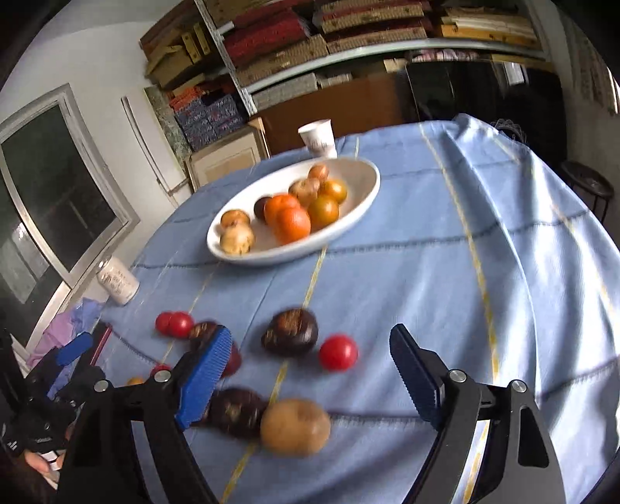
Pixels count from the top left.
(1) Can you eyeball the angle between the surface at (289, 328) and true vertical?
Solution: 82°
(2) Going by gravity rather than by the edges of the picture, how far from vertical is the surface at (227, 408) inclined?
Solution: 87°
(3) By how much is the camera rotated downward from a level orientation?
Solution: 37°
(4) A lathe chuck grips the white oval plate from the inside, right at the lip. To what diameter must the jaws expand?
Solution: 0.24 m
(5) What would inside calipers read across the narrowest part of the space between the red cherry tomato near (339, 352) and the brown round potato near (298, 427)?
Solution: 0.03 m
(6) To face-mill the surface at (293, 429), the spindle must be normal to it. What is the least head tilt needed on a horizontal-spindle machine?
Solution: 73°
